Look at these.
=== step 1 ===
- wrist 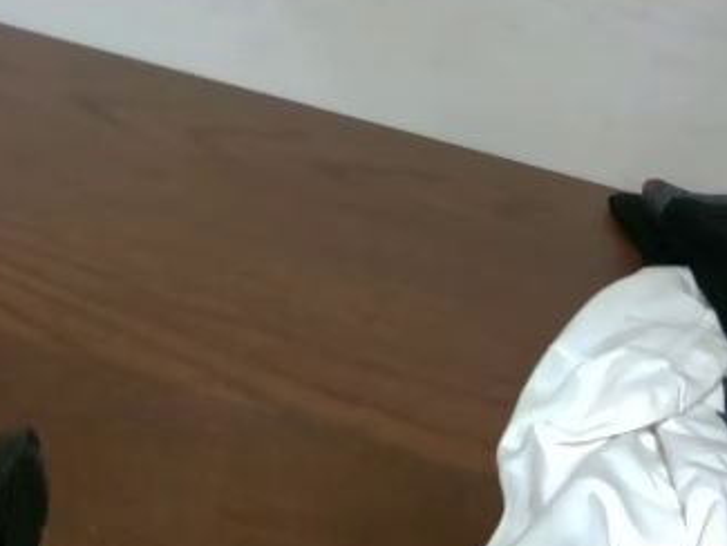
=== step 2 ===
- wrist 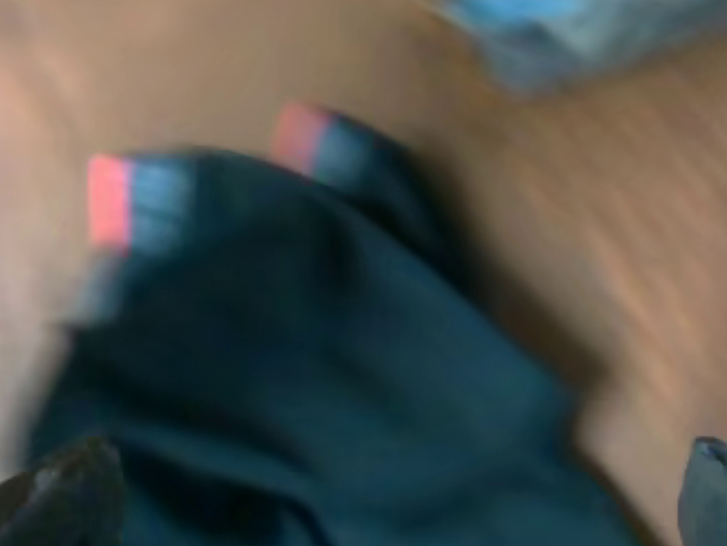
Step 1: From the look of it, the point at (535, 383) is 35.9 cm from the camera.
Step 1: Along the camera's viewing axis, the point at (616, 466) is 30.5 cm out.
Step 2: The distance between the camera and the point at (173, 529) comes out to 24.4 cm.
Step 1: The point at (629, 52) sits 54.3 cm from the camera.
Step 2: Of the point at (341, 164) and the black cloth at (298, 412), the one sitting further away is the point at (341, 164).
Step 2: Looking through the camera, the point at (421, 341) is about 28.2 cm away.
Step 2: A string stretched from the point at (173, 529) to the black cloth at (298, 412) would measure 5.5 cm.
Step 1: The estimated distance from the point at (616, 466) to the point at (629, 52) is 36.1 cm.
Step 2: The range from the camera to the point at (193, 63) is 39.0 cm.
